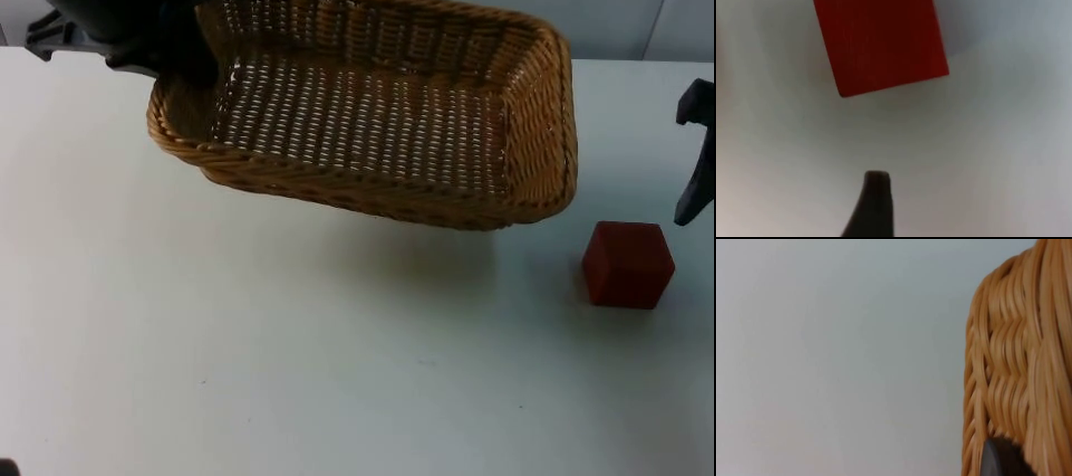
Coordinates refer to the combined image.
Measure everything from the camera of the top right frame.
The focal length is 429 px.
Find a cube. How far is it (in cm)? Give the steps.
Pixel: (880, 25)
Opposite edges: (824, 43), (936, 15)
Apparent span = sqrt((936 - 824)^2 + (43 - 15)^2) = 115 px
Physical span: about 4.8 cm
Distance from the camera = focal length * physical span / apparent span = 429 * 4.8 / 115 = 17.9 cm
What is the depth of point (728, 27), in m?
0.249
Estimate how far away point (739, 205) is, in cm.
26.9
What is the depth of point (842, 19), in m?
0.183
